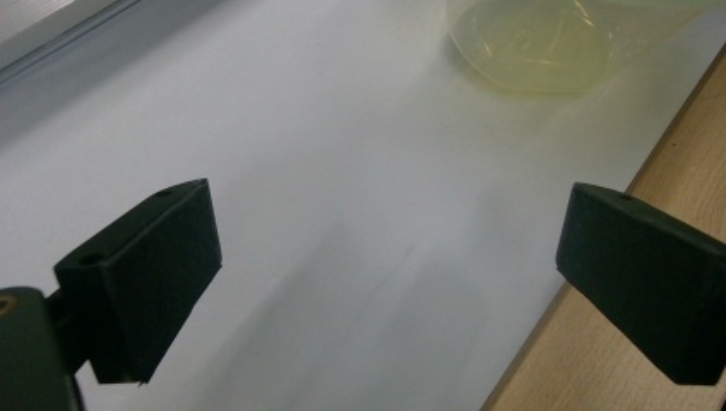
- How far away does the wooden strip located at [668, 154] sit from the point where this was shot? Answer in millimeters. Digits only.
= 160
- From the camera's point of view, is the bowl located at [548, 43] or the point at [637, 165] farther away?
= bowl located at [548, 43]
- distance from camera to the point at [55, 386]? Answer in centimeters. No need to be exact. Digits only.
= 4
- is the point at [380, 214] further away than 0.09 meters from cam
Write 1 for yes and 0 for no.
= 1
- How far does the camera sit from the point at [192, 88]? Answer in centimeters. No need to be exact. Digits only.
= 17
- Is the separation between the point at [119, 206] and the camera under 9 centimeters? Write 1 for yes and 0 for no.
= 0
